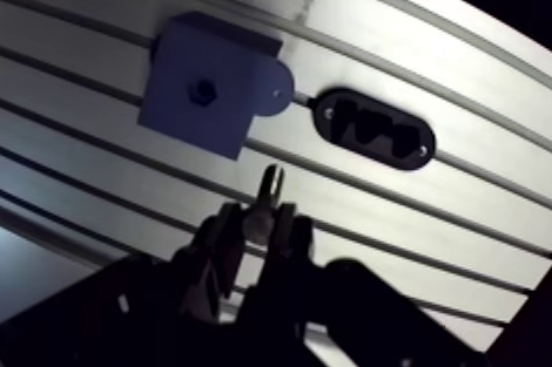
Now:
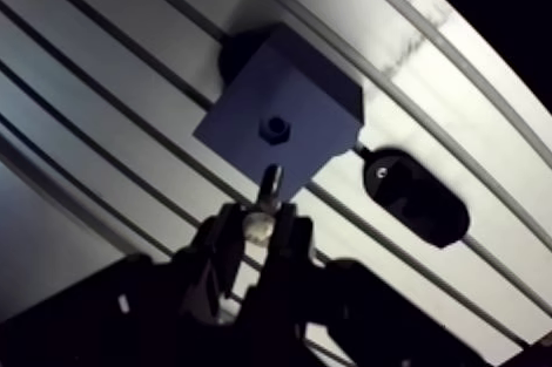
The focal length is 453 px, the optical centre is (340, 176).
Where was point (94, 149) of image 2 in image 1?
[78, 187]
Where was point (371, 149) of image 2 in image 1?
[313, 96]
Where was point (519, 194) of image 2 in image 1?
[474, 92]
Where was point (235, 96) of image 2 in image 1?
[160, 76]
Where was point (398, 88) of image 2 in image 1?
[315, 30]
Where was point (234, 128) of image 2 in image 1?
[169, 103]
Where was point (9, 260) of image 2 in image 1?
hidden
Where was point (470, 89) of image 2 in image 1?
[381, 8]
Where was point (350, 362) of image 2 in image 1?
hidden
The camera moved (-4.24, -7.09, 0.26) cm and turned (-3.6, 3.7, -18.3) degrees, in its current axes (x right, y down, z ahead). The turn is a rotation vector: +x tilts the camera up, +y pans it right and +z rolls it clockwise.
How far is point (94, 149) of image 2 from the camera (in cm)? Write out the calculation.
In image 1: (78, 187)
Lens distortion: too large to triangulate
Estimated depth ≈ 35.2 cm
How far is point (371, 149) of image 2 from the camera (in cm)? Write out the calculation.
In image 1: (313, 96)
Lens distortion: small
Corrected for the turn = (313, 96) rotated by (3.6, -3.7, 18.3) degrees = (315, 57)
Disparity in y = 57 − 149 = -92 px
Pixels from centre = 57 − 176 = -119 px
Depth = (focal length × move down − pixels from centre × move ahead) ÷ disparity = (453 × (-7.09) − (-119) × 0.26) ÷ (-92) = (-3211.77 − (-30.94)) ÷ (-92) = -3180.83 ÷ (-92) = 34.6 cm
